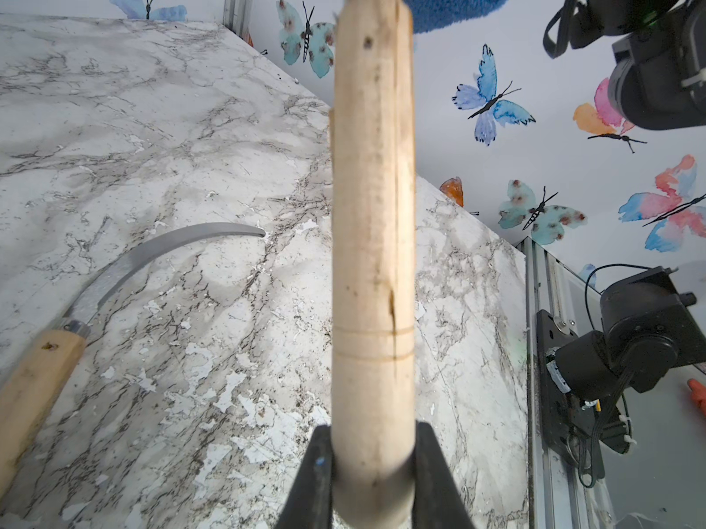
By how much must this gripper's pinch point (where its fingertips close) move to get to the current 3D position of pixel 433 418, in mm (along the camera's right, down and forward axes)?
(69, 76, 166)

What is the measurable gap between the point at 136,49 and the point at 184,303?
0.374 meters

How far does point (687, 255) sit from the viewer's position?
1.635 ft

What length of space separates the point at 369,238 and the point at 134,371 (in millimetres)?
202

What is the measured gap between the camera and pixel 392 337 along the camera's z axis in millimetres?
68

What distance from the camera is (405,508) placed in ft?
0.230

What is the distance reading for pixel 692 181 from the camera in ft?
1.476

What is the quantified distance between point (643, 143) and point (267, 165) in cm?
56.7

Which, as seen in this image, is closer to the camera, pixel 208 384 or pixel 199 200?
pixel 208 384

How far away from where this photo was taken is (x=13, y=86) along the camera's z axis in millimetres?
286

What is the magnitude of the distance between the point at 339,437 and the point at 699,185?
2.229ft

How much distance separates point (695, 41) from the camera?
0.166 metres

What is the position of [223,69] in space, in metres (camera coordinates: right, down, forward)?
(-0.198, -0.281, 0.469)

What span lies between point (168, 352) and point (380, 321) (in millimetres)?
196

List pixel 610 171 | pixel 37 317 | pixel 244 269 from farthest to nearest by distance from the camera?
pixel 610 171 → pixel 244 269 → pixel 37 317

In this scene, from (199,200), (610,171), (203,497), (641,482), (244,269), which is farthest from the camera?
(610,171)

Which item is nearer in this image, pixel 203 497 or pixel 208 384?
pixel 203 497

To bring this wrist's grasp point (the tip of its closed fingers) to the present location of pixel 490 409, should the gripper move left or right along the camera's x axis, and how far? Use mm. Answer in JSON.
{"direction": "right", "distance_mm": 136}

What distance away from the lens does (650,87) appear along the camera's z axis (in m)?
0.183

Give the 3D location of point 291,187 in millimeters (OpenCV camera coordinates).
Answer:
(-75, -88, 368)

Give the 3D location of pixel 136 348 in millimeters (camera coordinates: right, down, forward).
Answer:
(-143, 52, 200)

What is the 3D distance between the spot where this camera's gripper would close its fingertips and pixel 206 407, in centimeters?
14.6

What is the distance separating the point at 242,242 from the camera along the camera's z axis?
28.7cm

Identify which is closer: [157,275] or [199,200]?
[157,275]

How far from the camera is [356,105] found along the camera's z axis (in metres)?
0.069

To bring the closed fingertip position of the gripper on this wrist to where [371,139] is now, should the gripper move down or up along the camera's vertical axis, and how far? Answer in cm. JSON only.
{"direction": "up", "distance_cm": 7.8}

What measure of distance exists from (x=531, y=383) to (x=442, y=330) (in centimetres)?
12.6
